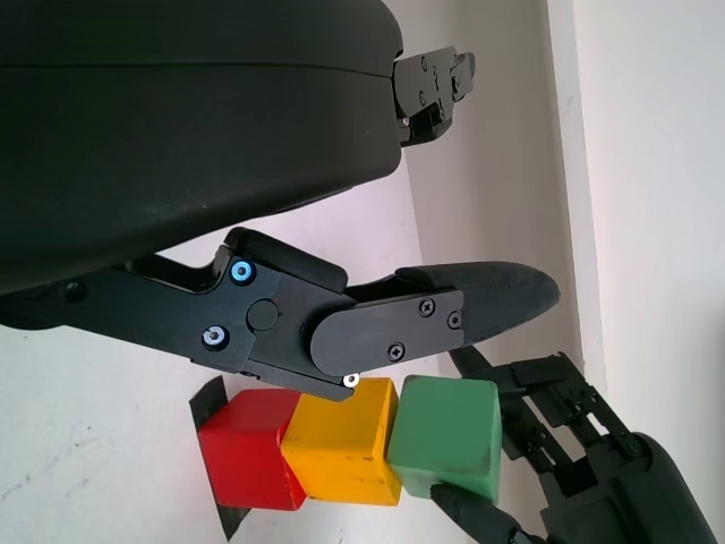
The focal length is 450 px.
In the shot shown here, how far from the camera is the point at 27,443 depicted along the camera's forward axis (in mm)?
134

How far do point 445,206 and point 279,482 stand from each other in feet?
1.396

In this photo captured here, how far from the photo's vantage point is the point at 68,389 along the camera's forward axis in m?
0.147

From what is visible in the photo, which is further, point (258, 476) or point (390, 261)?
point (390, 261)

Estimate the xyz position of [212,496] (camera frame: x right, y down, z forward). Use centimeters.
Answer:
(-6.7, 10.1, 19.7)

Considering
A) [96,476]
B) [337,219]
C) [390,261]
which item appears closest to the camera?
[96,476]

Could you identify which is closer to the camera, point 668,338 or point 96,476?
point 96,476

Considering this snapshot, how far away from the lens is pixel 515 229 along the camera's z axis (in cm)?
52.5

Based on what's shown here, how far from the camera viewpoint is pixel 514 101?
1.611 feet

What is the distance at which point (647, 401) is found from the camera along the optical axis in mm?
515

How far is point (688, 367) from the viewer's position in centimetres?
49.1

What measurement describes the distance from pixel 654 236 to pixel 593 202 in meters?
0.072

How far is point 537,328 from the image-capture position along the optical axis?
21.63 inches

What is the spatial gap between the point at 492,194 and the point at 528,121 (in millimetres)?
88

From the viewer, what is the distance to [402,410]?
0.192m

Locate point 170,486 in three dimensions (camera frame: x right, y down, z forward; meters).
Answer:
(-0.077, 0.088, 0.178)

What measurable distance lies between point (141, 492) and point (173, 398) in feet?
0.119

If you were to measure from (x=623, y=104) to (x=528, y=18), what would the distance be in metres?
0.134

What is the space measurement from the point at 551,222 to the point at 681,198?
0.415ft

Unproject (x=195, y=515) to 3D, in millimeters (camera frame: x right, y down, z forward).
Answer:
(-71, 104, 187)

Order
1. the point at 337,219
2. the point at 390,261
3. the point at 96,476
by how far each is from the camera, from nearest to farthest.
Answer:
the point at 96,476
the point at 337,219
the point at 390,261

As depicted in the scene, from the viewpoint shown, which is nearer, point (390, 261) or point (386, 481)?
point (386, 481)

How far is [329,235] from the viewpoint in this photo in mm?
347
